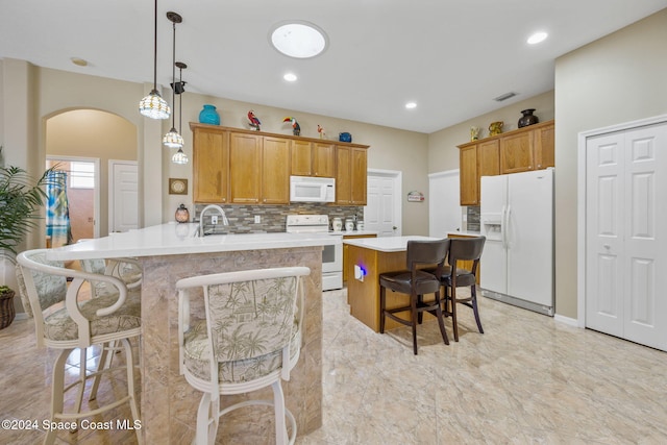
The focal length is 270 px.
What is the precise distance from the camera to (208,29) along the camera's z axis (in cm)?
253

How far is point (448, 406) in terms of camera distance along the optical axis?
1658 millimetres

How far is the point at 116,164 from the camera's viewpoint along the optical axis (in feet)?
16.5

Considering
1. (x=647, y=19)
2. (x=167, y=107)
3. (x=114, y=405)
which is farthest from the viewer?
(x=647, y=19)

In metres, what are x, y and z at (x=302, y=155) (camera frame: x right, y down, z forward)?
(-0.50, -1.08, 4.33)

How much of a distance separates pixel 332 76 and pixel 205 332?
10.8ft

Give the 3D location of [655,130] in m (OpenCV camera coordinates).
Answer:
(2.82, -0.80, 2.36)

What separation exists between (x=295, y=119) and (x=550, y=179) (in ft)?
12.1

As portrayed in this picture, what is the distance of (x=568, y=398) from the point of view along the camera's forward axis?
1.73 meters

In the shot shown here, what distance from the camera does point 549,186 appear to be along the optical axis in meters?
3.10

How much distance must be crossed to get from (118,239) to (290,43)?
8.10ft

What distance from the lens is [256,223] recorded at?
14.2ft

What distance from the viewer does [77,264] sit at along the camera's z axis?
5.14m

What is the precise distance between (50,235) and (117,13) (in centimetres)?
462

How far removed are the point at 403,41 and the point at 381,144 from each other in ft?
8.82

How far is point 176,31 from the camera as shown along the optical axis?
255cm

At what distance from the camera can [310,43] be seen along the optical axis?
2.75 meters

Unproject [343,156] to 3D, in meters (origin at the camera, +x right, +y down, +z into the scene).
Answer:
(0.17, -1.14, 4.66)

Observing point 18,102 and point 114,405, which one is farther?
point 18,102

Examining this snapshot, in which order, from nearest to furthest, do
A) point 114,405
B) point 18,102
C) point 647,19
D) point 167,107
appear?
point 114,405
point 167,107
point 647,19
point 18,102

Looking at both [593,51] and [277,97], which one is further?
[277,97]

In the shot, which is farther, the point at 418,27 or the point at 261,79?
the point at 261,79

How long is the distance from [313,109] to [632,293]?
14.9 feet
